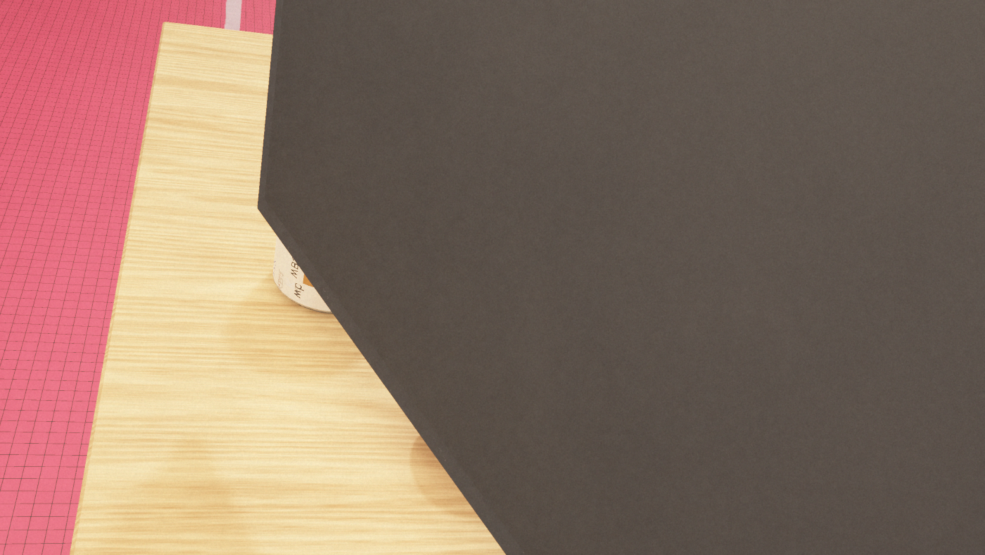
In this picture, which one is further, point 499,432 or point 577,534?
point 499,432

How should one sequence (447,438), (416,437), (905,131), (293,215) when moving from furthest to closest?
1. (416,437)
2. (293,215)
3. (447,438)
4. (905,131)

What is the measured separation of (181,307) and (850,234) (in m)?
0.466

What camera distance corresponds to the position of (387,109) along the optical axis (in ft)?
1.278

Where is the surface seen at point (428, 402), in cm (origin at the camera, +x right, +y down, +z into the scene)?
(-2.5, 4.9, 39.8)

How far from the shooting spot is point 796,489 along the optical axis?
0.247m

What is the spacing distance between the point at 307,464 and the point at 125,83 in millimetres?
2396

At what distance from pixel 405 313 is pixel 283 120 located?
5.14 inches

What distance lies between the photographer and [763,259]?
0.244 meters

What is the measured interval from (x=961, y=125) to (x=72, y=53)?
9.481ft

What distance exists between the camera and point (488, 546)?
19.81 inches

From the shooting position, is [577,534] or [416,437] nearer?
[577,534]

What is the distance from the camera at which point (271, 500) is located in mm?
499

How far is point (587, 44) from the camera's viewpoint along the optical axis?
28.6 centimetres

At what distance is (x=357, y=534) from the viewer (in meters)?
0.492

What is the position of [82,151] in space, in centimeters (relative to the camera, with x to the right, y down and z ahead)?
(-94.8, -29.2, 235.5)

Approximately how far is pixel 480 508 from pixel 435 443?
0.114 ft

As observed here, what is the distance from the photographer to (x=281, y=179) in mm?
488

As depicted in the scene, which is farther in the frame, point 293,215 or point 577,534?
point 293,215

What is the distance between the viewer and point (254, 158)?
770 mm

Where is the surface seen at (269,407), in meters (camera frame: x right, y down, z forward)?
(-0.121, 0.070, 0.552)

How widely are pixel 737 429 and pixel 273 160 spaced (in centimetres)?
30.3

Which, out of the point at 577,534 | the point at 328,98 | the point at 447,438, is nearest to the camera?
the point at 577,534
